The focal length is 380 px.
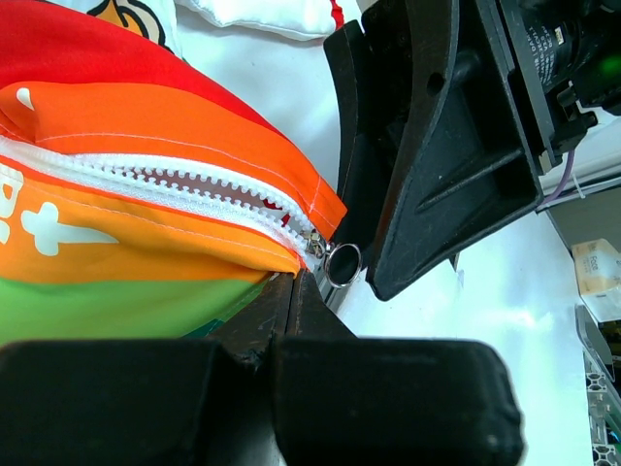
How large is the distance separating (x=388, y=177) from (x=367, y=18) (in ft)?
0.245

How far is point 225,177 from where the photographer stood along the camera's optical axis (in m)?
0.129

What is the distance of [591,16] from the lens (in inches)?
7.18

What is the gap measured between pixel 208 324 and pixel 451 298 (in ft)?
1.062

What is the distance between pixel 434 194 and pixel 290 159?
0.057m

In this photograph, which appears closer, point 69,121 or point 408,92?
point 69,121

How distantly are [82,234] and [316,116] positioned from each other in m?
0.248

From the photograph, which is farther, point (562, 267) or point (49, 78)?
point (562, 267)

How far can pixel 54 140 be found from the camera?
123mm

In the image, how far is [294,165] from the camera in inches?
5.71

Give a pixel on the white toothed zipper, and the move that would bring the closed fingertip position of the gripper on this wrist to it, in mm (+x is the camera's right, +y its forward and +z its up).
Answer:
(176, 179), offset (-38, -24, 36)

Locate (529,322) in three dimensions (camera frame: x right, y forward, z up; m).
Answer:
(0.307, 0.530, -0.121)

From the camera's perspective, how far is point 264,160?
0.138 metres

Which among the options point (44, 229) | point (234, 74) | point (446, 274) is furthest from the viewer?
point (446, 274)

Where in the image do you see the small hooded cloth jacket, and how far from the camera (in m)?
(147, 108), 0.129 m

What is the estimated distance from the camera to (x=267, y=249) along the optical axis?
0.428ft

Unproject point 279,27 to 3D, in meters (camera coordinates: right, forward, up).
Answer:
(-0.025, 0.311, 0.172)

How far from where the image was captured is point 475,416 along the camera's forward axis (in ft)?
0.098

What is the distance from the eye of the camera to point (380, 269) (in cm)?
14.3
